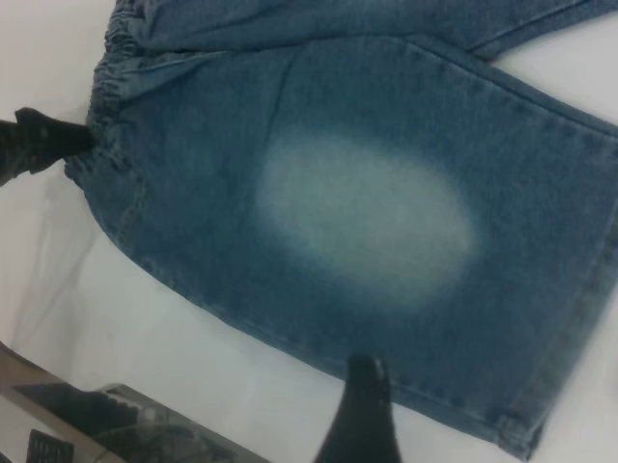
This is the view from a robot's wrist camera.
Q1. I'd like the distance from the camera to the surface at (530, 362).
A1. Approx. 34.3 centimeters.

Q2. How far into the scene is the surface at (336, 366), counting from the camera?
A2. Approx. 38.2 centimeters.

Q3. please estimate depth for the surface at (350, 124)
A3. Approx. 43.2 centimeters.

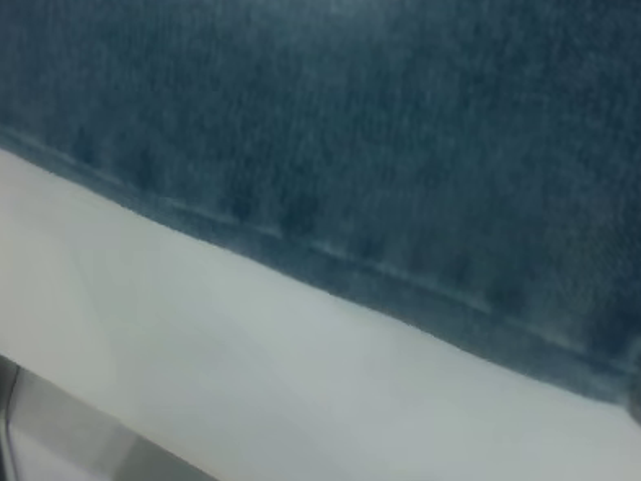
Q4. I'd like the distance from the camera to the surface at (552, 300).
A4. Approx. 18.7 centimeters.

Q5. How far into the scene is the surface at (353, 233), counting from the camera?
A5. Approx. 20.9 centimeters.

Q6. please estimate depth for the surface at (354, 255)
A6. Approx. 21.0 centimeters.

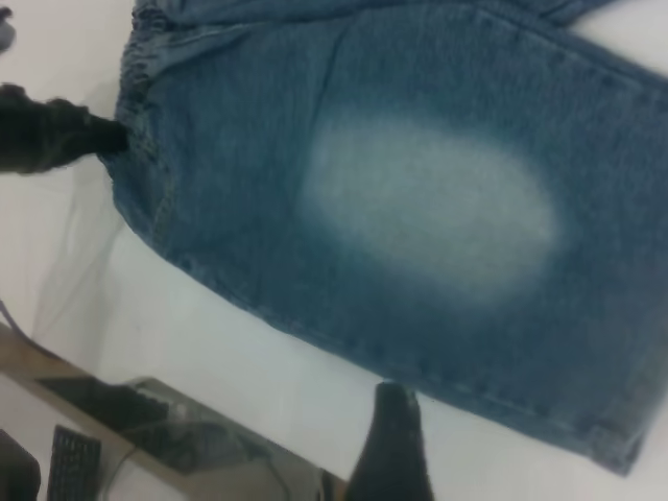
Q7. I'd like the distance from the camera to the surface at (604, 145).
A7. Approx. 35.1 centimeters.

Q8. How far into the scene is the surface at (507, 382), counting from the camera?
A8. Approx. 35.7 centimeters.

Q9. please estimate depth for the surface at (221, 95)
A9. Approx. 50.2 centimeters.

